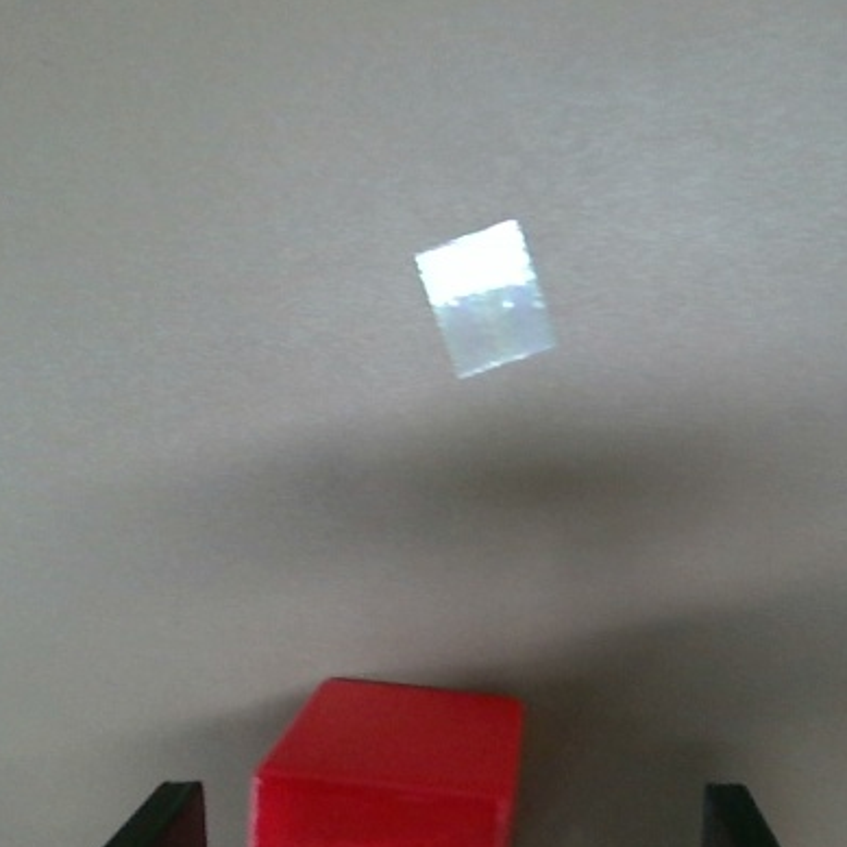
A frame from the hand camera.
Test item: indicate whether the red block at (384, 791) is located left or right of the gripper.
left
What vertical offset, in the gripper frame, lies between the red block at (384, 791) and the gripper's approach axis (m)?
up by 0.004
